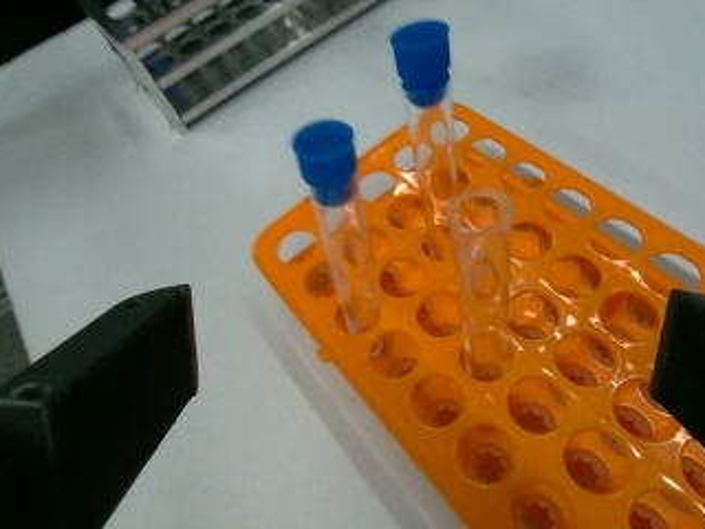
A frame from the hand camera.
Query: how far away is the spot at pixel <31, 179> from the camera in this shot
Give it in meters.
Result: 0.364 m
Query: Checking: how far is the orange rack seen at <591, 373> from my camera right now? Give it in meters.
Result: 0.152 m
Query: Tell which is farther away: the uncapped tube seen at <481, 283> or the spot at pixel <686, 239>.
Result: The spot at pixel <686, 239>
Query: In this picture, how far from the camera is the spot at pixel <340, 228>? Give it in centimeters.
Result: 13.9 cm
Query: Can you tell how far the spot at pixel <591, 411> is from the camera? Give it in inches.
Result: 5.6 in
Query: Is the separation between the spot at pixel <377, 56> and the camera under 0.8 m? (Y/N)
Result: Y
